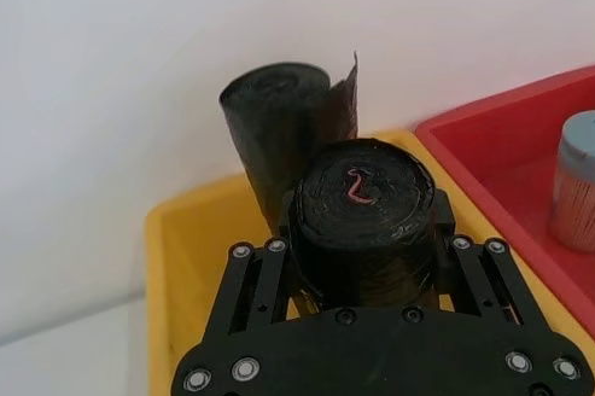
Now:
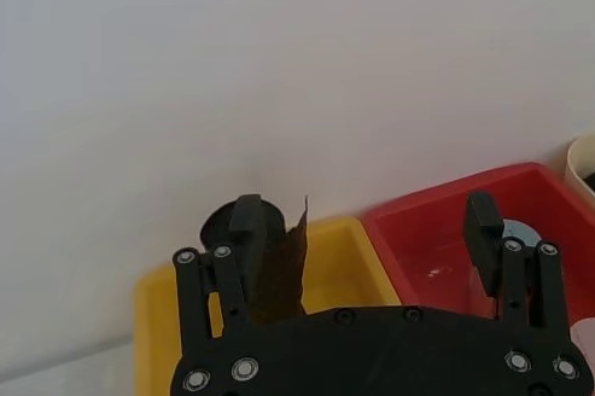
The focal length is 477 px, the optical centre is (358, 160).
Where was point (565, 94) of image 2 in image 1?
out of view
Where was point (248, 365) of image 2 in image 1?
on the gripper
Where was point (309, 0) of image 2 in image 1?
out of view
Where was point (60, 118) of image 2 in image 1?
out of view
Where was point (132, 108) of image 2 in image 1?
out of view
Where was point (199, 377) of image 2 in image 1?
on the gripper
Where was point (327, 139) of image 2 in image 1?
[371, 18]
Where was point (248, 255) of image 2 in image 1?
on the gripper
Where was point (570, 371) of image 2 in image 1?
on the gripper
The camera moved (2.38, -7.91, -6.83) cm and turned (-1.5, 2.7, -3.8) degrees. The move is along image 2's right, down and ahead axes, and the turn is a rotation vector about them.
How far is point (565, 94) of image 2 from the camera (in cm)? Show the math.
In image 1: out of view, so can't triangulate
Depth ≈ 43.6 cm
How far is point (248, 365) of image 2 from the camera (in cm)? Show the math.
In image 1: it moves with the camera, so can't triangulate
Depth ≈ 10.7 cm
